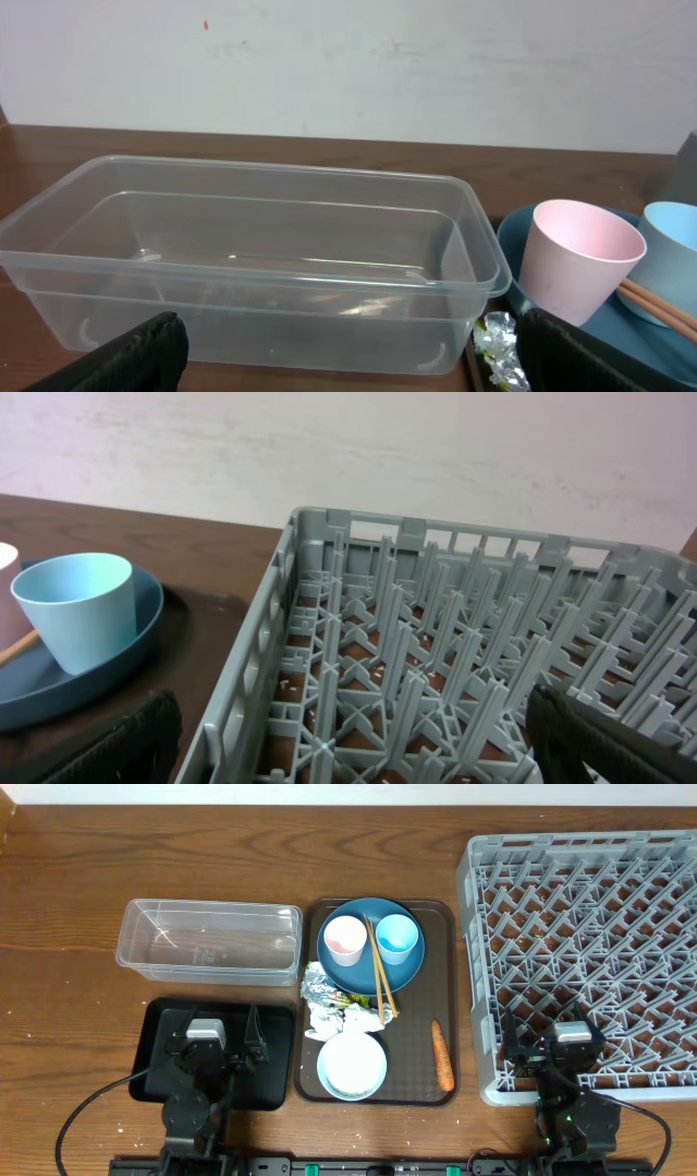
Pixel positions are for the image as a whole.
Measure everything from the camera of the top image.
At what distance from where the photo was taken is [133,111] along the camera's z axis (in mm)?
597

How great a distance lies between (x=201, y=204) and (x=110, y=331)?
0.124 metres

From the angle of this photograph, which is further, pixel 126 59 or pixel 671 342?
pixel 126 59

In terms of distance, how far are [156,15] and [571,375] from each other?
0.623 m

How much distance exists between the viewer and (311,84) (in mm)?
570

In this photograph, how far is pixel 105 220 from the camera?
0.311 m

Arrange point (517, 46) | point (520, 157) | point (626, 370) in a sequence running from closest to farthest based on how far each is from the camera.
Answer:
1. point (626, 370)
2. point (517, 46)
3. point (520, 157)

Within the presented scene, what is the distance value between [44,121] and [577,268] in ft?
2.533

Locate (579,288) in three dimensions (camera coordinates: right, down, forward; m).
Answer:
(0.164, 0.066, 0.258)

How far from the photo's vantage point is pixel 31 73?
56.6 cm

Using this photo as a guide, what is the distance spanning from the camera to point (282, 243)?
13.70 inches

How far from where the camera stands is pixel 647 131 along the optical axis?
604 millimetres

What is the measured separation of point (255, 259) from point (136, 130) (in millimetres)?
409

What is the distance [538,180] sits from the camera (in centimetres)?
52.6

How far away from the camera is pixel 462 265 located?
0.914ft

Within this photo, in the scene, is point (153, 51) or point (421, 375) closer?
point (421, 375)

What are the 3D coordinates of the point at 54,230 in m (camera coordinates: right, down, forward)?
(-0.209, 0.025, 0.260)

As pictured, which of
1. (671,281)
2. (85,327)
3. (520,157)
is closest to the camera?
(85,327)

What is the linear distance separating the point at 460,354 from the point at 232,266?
0.687ft

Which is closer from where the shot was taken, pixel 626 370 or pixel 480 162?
pixel 626 370

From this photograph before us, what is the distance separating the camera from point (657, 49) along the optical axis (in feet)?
1.765

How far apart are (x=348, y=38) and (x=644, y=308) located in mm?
464

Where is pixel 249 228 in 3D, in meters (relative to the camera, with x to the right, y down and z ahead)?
(-0.092, 0.031, 0.341)
